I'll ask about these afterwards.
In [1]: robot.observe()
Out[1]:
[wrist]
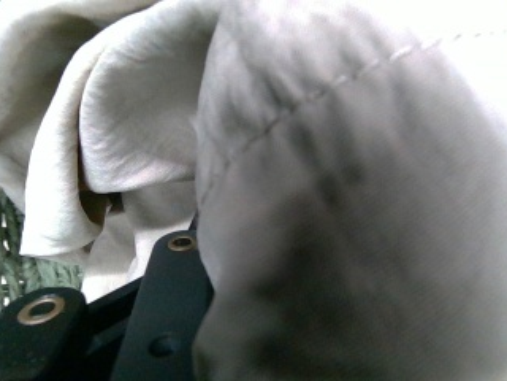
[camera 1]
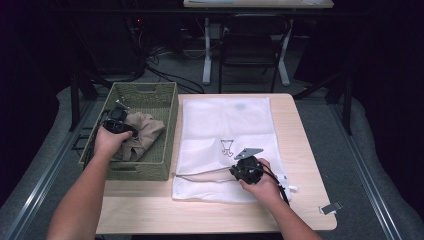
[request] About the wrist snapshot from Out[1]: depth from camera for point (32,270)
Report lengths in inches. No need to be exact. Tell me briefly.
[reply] 6 in or so.
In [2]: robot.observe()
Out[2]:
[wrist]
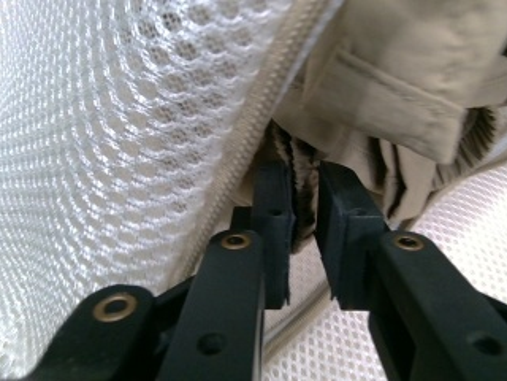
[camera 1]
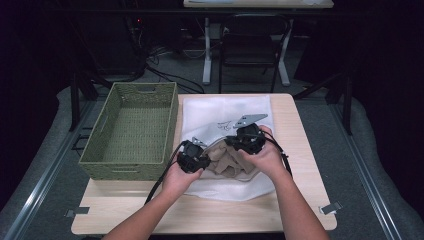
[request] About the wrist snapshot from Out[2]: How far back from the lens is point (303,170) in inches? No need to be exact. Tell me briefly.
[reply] It's about 4 in away.
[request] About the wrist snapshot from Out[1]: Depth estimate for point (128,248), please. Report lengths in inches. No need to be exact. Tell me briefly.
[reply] 6 in or so.
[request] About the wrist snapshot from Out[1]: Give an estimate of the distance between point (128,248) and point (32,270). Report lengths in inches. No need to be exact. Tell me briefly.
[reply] Just about 2 in.
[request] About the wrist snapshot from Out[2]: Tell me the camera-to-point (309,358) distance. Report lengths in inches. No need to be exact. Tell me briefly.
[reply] Depth: 6 in.
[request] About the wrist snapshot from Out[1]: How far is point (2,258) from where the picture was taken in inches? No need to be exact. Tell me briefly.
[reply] Maybe 6 in.
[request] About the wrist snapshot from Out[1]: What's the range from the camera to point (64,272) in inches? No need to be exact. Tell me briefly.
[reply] The depth is 6 in.
